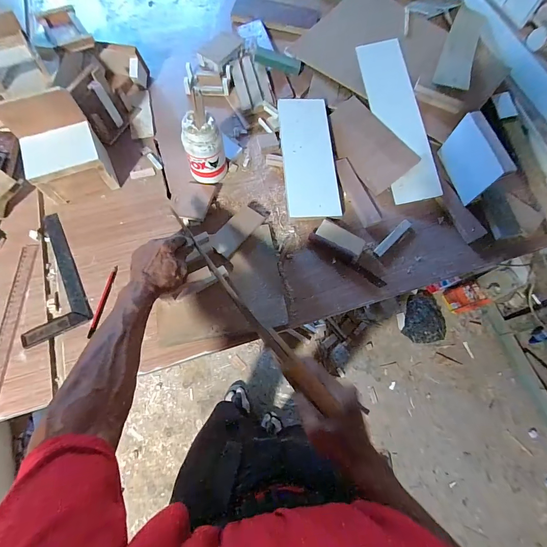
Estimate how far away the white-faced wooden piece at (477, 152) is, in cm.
62.8
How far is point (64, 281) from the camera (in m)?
0.57
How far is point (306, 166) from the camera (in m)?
0.67
